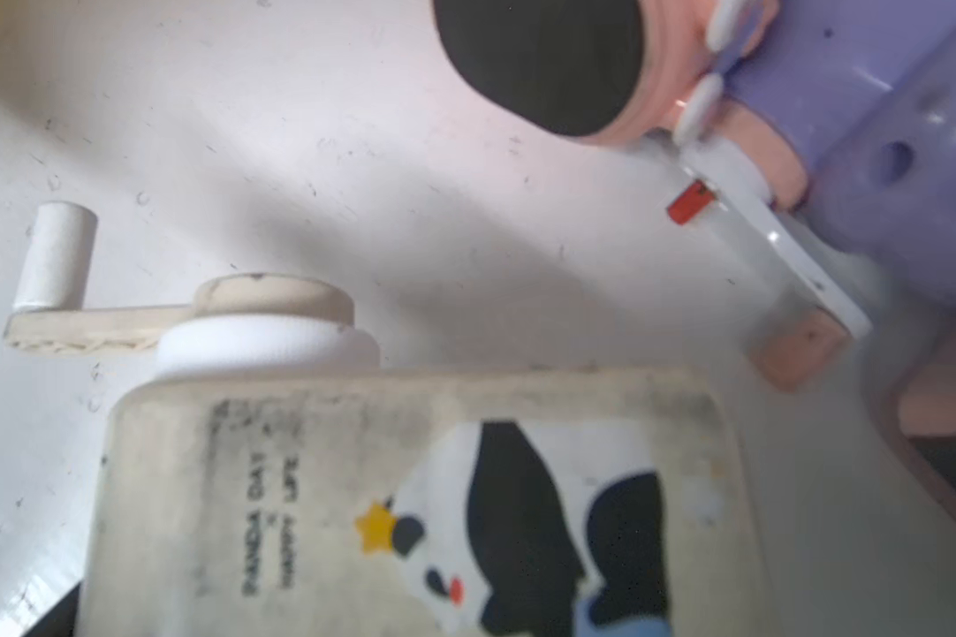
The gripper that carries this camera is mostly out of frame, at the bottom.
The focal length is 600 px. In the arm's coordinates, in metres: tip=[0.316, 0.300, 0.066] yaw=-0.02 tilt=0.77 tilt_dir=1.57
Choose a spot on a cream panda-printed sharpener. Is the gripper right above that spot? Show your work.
Cream panda-printed sharpener: at (423, 570)
Going straight down, the gripper lands at: (397, 605)
Gap right in the image ~ 0.003 m
Gap up in the image ~ 0.011 m
Image right, in the arm's axes = (cos(yaw), sin(yaw)) = (cos(-0.02), sin(-0.02)) = (1.000, -0.020)
Image up, in the arm's axes = (-sin(yaw), cos(yaw)) = (0.020, 1.000)
Move = gap right * image right + gap up * image up = 0.003 * (1.000, -0.020) + 0.011 * (0.020, 1.000) = (0.003, 0.011) m
New position = tip + move = (0.316, 0.300) + (0.003, 0.011) = (0.319, 0.311) m
Length of the move = sqrt(0.003**2 + 0.011**2) = 0.011 m
Lined up (within 0.02 m)? 0.011 < 0.02, so yes
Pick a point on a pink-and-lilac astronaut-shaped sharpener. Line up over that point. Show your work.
Pink-and-lilac astronaut-shaped sharpener: at (883, 93)
Going straight down, the gripper lands at: (397, 605)
Gap right in the image ~ 0.098 m
Gap up in the image ~ 0.088 m
Image right, in the arm's axes = (cos(yaw), sin(yaw)) = (cos(-0.02), sin(-0.02)) = (1.000, -0.020)
Image up, in the arm's axes = (-sin(yaw), cos(yaw)) = (0.020, 1.000)
Move = gap right * image right + gap up * image up = 0.098 * (1.000, -0.020) + 0.088 * (0.020, 1.000) = (0.100, 0.086) m
New position = tip + move = (0.316, 0.300) + (0.100, 0.086) = (0.416, 0.386) m
Length of the move = sqrt(0.100**2 + 0.086**2) = 0.132 m
Already lined up (within 0.02 m)? 0.132 >= 0.02, so no
